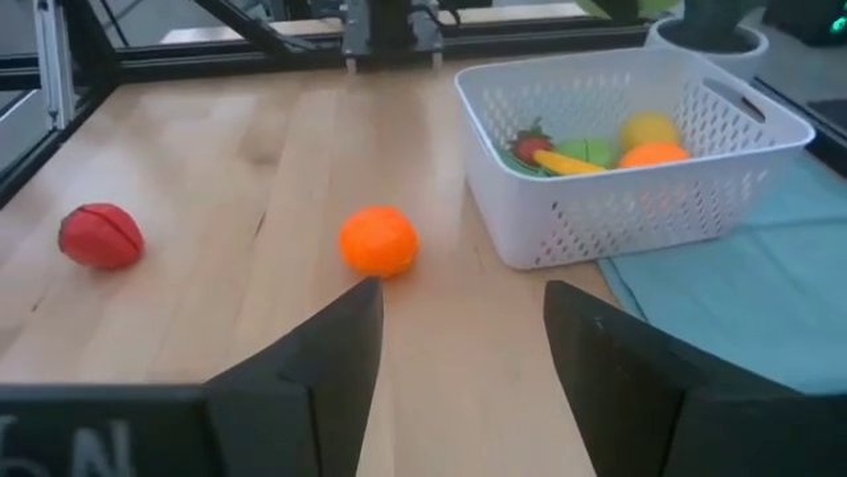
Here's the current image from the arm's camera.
**Determine the left-right offset of the orange at (377, 236) from the fingertips. (Unit: cm)**
4.0 cm left

**Determine if the end effector, advanced 9.6 cm along its pointing direction, would still be short of the orange at (377, 236). Return a boolean.**
true

